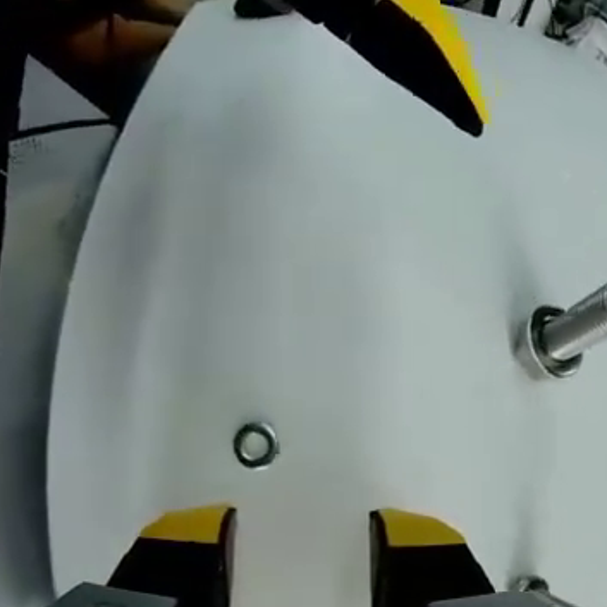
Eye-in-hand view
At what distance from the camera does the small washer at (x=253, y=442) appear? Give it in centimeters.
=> 14.9 centimeters
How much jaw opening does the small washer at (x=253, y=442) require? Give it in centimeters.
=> 1.8 centimeters
